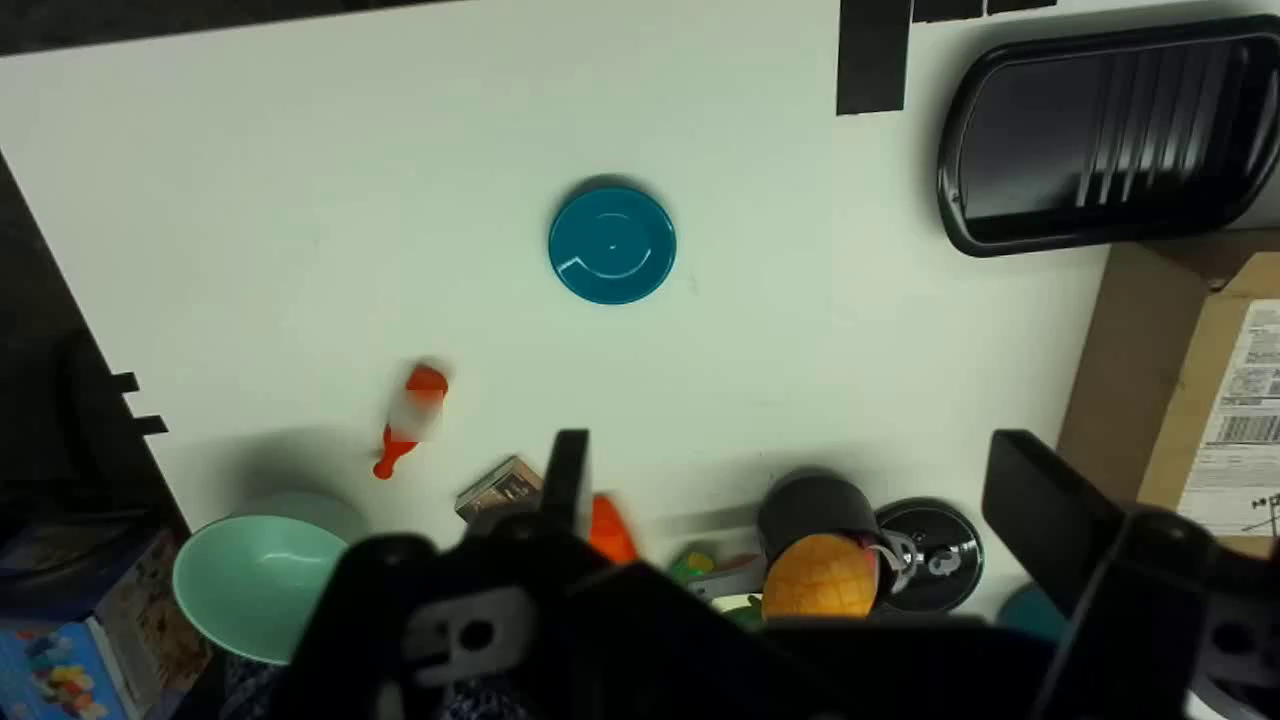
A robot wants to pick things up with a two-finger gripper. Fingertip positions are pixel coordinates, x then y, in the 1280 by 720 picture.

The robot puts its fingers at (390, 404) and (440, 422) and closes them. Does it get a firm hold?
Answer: Yes

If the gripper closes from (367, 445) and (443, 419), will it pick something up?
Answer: No

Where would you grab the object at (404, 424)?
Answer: [[382, 410], [439, 433]]

